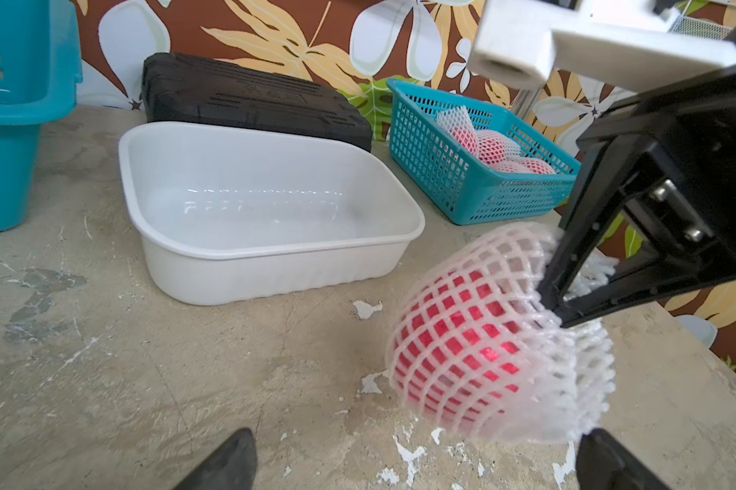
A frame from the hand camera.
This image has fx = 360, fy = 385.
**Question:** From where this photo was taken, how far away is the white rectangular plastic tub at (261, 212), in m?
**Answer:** 0.369 m

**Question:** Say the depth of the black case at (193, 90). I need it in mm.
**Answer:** 362 mm

